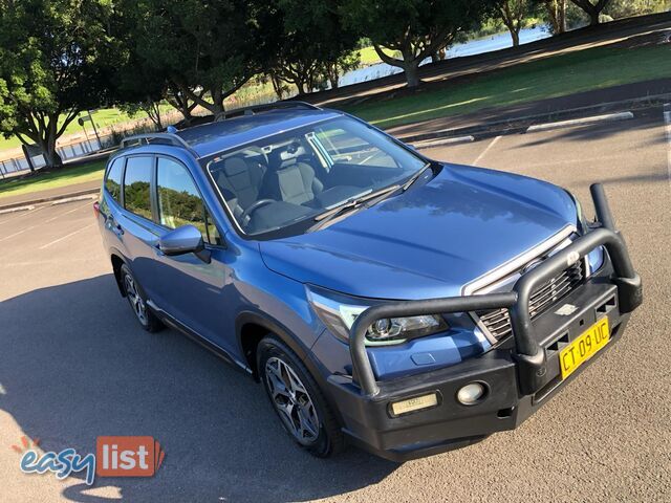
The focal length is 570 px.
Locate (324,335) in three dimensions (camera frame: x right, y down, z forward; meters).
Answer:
(-0.05, 0.41, 2.80)

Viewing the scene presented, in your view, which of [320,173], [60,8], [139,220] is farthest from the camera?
[60,8]

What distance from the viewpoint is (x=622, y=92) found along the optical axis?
11.1 m

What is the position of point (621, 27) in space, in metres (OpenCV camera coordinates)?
(15.34, -12.02, 30.67)

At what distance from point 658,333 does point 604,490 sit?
59.5 inches

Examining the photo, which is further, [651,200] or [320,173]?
[651,200]

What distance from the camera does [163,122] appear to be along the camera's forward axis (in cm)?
5875

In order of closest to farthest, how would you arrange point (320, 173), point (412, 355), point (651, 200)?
1. point (412, 355)
2. point (320, 173)
3. point (651, 200)

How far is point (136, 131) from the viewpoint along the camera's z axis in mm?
49375

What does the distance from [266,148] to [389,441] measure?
236 cm

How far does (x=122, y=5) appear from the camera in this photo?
32.0 m

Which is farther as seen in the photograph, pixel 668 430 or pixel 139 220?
pixel 139 220

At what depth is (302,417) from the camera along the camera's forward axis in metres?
3.27

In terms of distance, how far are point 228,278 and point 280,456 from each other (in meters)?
1.13

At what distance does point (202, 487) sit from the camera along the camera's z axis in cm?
333

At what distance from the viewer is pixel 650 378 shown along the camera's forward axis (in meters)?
3.37

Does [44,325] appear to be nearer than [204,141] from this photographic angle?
No

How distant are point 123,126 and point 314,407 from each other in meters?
78.4

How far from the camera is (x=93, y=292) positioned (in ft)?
24.5

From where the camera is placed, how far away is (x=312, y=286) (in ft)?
9.55

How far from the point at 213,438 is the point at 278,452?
548mm

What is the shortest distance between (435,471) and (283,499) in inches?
32.8

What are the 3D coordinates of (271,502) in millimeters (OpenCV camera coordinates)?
(-348, 1354, 3080)
